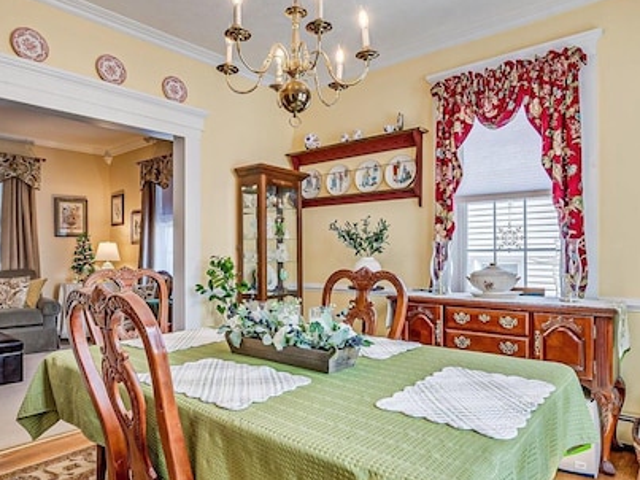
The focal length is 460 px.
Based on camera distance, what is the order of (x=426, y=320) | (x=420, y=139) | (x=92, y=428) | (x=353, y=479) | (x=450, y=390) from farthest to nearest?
(x=420, y=139), (x=426, y=320), (x=92, y=428), (x=450, y=390), (x=353, y=479)

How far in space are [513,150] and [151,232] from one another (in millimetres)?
4806

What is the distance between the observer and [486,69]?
3.38 m

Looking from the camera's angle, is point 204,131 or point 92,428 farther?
point 204,131

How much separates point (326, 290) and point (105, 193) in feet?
19.4

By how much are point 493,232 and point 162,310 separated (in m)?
2.35

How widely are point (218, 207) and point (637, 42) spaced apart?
3.16 meters

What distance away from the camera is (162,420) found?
106 cm

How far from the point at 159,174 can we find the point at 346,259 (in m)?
3.23

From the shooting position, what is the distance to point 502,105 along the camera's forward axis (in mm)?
3255

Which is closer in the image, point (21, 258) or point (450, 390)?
point (450, 390)

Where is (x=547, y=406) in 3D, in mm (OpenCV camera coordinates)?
(606, 444, 1232)

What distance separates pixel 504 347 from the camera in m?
2.75

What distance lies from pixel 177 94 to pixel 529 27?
8.66 ft

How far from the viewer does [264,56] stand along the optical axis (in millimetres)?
4032

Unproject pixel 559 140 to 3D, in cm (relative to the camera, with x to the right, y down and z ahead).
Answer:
(154, -63, 301)

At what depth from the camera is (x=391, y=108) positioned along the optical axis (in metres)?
3.95

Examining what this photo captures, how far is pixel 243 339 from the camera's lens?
71.5 inches

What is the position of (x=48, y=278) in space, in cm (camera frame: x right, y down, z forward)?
(-384, 56, 653)

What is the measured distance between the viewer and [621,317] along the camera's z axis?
2.55 metres

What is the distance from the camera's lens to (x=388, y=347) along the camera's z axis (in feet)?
6.27

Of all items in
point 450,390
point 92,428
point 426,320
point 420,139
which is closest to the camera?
point 450,390

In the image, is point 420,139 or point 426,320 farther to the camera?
point 420,139
